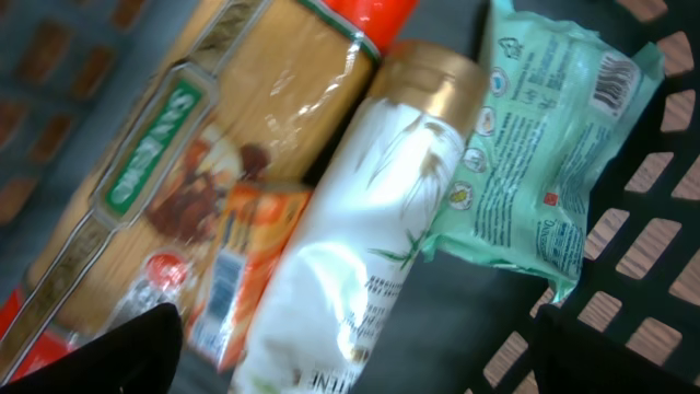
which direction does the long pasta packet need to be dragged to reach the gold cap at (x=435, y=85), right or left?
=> right
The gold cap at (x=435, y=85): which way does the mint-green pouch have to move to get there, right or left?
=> left
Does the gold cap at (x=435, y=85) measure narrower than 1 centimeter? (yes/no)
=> No.
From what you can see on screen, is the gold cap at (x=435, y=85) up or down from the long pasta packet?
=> up
